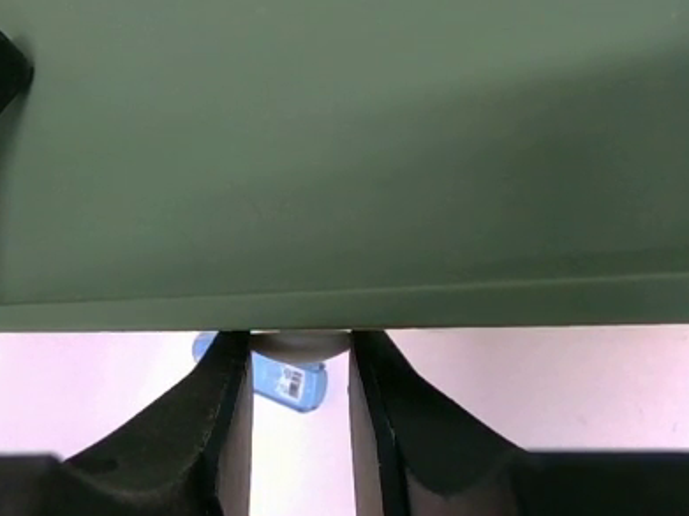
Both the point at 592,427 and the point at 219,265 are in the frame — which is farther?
the point at 592,427

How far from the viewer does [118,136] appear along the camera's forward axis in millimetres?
124

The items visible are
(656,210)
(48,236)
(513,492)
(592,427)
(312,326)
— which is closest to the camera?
(513,492)

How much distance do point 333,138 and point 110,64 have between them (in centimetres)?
5.1

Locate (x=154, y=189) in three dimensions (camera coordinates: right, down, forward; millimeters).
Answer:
(-33, -12, 120)

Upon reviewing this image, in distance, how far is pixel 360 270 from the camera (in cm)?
10.1

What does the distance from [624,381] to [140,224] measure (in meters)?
0.228

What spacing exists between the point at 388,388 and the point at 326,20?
0.182 ft

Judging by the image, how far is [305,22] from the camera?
0.104 m

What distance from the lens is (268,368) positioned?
1.179 feet

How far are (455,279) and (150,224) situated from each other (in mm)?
57

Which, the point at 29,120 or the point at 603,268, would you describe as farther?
the point at 29,120

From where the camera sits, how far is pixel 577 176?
8.6 cm

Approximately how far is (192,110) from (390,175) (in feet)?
0.128

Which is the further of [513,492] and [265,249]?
[265,249]

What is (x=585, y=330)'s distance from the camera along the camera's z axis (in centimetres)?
29.2

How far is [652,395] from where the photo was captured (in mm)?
280

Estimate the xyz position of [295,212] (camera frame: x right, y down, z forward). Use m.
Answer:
(-0.008, -0.007, 0.106)

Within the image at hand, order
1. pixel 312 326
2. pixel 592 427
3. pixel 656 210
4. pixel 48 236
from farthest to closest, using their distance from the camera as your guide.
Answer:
pixel 592 427 → pixel 48 236 → pixel 312 326 → pixel 656 210

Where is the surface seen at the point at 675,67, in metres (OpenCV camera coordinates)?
(0.038, -0.022, 0.079)

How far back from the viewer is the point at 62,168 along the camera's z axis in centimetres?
13.2

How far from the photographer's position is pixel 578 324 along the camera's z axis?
85 millimetres

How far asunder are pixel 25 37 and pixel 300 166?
0.074 m
